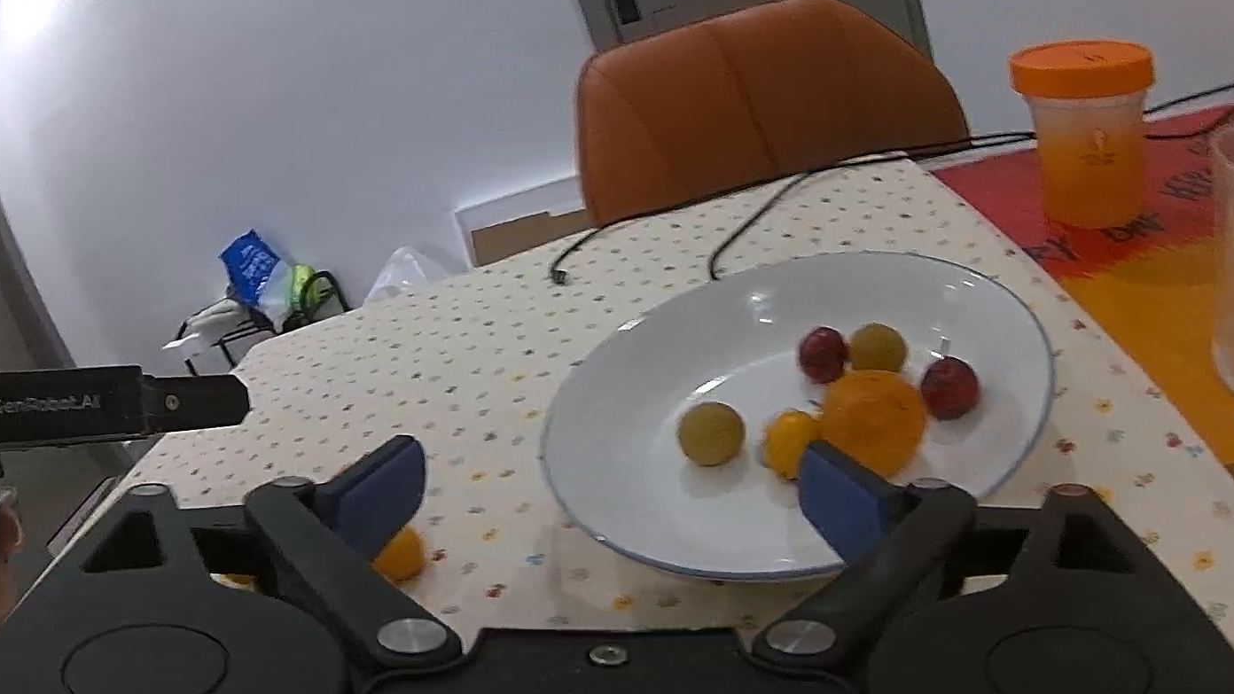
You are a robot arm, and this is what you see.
Q1. In a left-right flipped copy of this picture, which side would the small yellow fruit located at (710,432) be on relative to the stemmed red fruit located at (951,384), left or right?
A1. Right

Q2. If only the right half of the picture were blacked out, would the small orange located at (872,412) be mostly blacked out too?
A2. Yes

